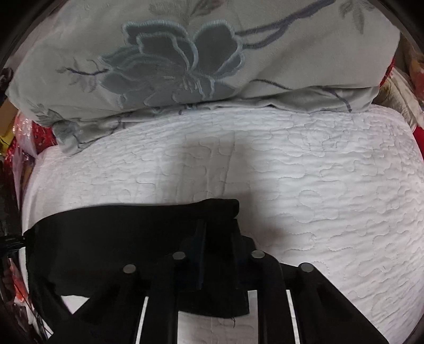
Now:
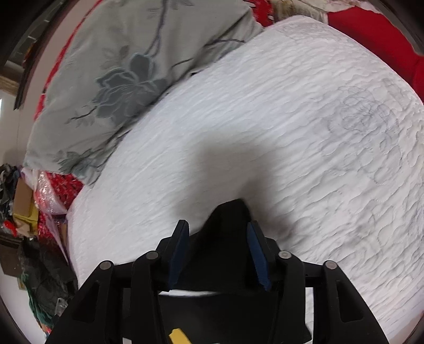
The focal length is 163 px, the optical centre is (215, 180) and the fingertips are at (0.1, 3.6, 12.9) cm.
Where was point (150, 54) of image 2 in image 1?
[244, 40]
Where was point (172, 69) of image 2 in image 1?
[252, 82]
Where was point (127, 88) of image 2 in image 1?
[168, 68]
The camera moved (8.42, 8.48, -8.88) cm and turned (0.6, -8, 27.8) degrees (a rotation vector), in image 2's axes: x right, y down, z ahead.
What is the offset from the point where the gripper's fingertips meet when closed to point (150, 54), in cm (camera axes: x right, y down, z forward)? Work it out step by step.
Match in image 1: (244, 40)
Lens distortion: too large to triangulate
Depth ≈ 18.5 cm
Right of the camera ≈ -10.4 cm
Down from the camera ≈ -19.9 cm
From the fingertips = (right, down, depth) − fingertips = (-10.4, -19.9, 18.5) − (0.1, 3.6, 12.9) = (-10.5, -23.5, 5.6) cm
Would closing now pinch that exact spot? no
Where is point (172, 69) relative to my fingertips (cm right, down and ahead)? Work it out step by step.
Match in image 1: (252, 82)
Lens distortion: too large to triangulate
Depth ≈ 23.2 cm
Right of the camera ≈ -7.6 cm
Down from the camera ≈ -19.6 cm
From the fingertips = (right, down, depth) − fingertips = (-7.6, -19.6, 23.2) − (0.1, 3.6, 12.9) = (-7.7, -23.2, 10.3) cm
Would closing now pinch that exact spot? no
